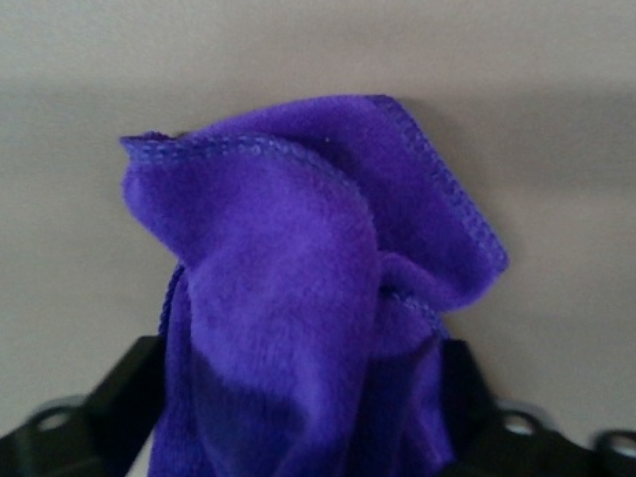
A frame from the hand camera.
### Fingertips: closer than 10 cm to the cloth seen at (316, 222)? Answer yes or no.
yes

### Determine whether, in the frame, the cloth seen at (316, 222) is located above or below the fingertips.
above

